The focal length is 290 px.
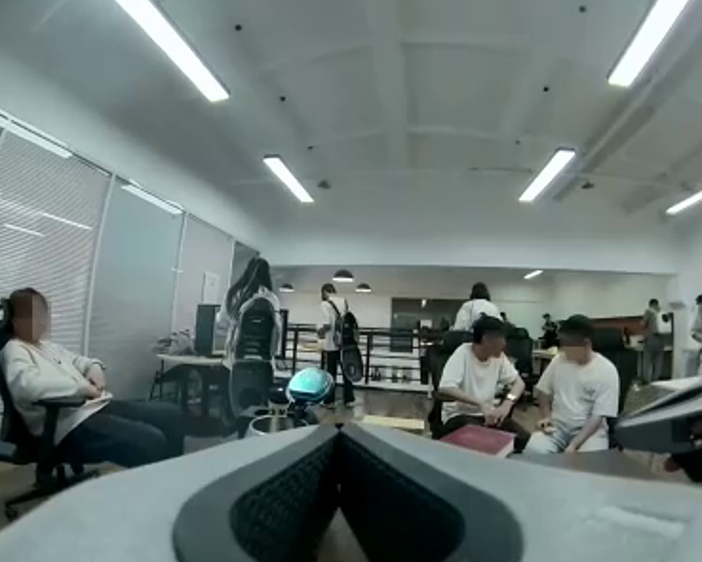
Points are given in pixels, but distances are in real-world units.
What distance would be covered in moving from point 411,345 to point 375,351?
688mm

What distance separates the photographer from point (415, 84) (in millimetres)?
2907

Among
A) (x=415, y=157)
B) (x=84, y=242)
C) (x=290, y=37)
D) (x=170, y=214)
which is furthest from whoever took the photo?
(x=415, y=157)

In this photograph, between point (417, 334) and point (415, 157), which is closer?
point (415, 157)

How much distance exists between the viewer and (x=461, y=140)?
148.05 inches

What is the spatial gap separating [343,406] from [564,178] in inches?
198.15

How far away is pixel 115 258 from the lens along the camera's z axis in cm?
229.6

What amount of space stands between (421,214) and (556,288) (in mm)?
3344

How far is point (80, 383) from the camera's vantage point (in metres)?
1.04

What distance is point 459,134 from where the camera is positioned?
11.953 ft

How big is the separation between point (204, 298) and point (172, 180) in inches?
62.50

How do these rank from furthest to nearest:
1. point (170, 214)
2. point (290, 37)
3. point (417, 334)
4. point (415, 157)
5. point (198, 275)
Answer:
point (417, 334), point (415, 157), point (198, 275), point (170, 214), point (290, 37)

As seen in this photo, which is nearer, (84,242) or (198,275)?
(84,242)

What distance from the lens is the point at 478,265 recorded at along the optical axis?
15.050 ft

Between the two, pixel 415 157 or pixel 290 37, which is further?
pixel 415 157

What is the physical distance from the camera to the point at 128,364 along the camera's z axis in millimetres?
2403

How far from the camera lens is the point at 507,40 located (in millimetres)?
2126

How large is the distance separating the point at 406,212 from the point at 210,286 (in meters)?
3.39

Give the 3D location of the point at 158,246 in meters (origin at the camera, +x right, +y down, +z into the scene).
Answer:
(-2.151, -0.392, 2.857)

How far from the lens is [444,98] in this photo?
3.05 meters

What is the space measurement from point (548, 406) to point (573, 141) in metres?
3.79

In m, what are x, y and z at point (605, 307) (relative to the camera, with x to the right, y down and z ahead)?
(5.387, 0.543, 4.975)

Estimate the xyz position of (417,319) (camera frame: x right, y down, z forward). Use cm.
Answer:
(127.1, 72.5, 540.2)
